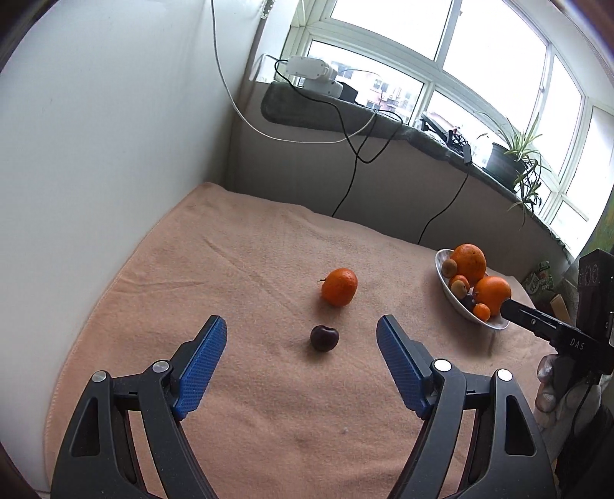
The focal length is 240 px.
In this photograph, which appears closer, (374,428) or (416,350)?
(416,350)

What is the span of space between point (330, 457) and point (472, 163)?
1.978ft

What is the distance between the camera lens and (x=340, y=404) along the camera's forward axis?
161 millimetres

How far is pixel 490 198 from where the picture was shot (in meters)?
0.483

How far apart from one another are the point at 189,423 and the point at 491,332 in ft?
1.347

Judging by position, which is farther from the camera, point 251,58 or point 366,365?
point 251,58

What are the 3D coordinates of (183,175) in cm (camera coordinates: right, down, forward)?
(-16.6, -11.0, 28.6)

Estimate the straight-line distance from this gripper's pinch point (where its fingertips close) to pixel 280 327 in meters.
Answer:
0.084

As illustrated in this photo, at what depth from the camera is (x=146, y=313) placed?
17.0 centimetres

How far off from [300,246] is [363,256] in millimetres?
92

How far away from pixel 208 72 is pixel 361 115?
0.995ft

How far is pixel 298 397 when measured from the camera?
158mm

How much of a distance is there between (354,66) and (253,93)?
2.934ft

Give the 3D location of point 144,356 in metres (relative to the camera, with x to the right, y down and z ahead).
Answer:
(-0.124, 0.079, 0.142)

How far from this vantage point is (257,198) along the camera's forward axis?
36.9 cm

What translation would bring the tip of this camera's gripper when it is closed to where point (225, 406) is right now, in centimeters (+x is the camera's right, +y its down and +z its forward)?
(-5.5, 7.4, 0.7)

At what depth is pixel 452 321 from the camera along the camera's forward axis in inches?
10.77

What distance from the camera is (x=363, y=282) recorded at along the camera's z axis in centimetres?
28.6

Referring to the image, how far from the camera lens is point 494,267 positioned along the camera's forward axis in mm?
629

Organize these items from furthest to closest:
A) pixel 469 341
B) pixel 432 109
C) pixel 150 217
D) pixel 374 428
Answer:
pixel 432 109, pixel 469 341, pixel 150 217, pixel 374 428

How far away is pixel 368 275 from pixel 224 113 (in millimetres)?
365

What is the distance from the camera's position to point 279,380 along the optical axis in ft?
0.542

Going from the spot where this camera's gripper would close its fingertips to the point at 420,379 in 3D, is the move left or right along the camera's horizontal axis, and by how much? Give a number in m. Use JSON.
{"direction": "right", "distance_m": 0.041}

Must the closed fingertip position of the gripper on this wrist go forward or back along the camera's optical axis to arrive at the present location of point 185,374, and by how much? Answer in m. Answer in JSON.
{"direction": "back", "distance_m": 0.063}

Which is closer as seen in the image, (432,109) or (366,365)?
(366,365)

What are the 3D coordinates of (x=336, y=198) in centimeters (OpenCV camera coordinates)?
(7.6, -12.5, 50.8)

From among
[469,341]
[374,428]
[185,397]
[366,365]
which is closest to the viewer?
[185,397]
